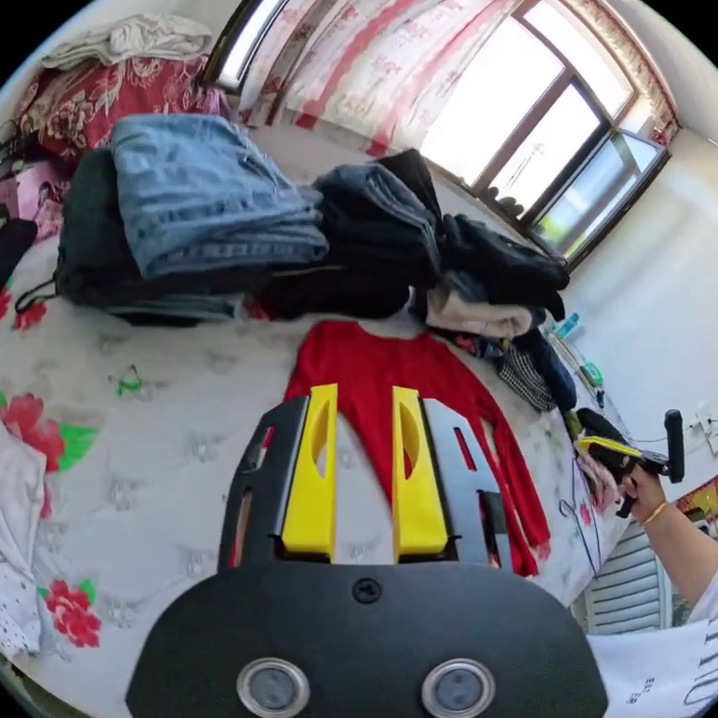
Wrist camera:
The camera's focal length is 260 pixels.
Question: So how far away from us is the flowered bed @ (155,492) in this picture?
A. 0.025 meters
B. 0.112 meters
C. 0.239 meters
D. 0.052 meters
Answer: C

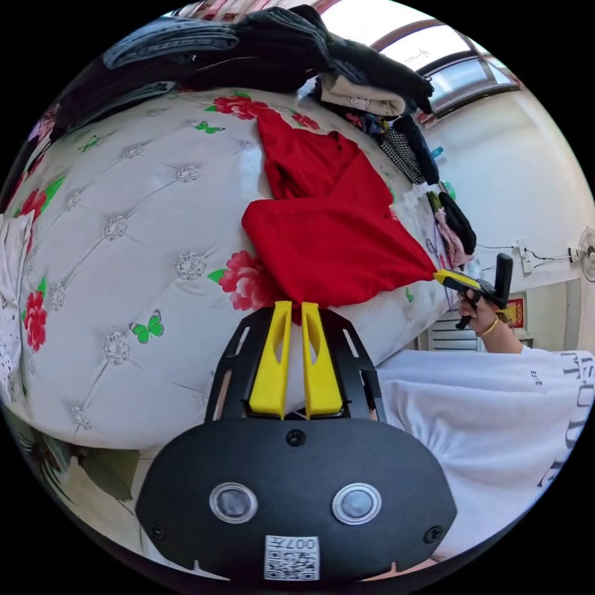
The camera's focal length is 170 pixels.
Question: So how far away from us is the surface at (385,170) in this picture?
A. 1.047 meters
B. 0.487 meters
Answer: B

